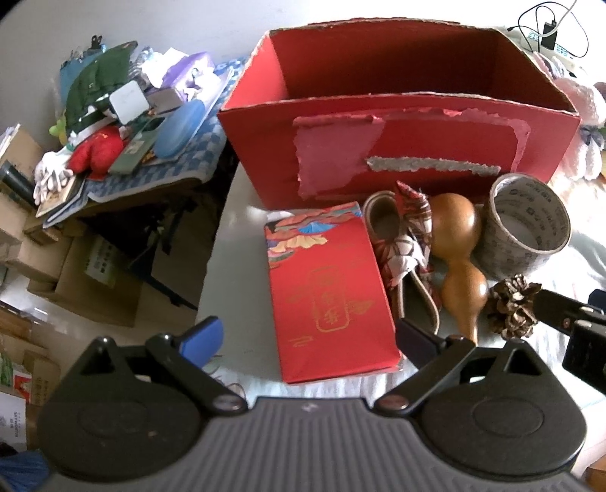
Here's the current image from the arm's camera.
Input: What is the range offset of point x=381, y=32 behind point x=356, y=136? I need it in centimetres.
Output: 6.0
Input: What is the range offset of point x=231, y=84 behind point x=289, y=253? I need it in centimetres.
Output: 28.1
Input: What is the range offset of point x=130, y=291 behind point x=283, y=173? I need it in centimetres.
Output: 93.8
Input: Give the depth of point x=224, y=296 relative to the camera. I need it in centimetres.
Output: 27.0
Input: How far is point x=283, y=173 to point x=130, y=291? I need it in centimetres.
Output: 131.5
Input: Between point x=356, y=136 and point x=289, y=253, how far is it? I need it in centimetres.
Output: 10.4
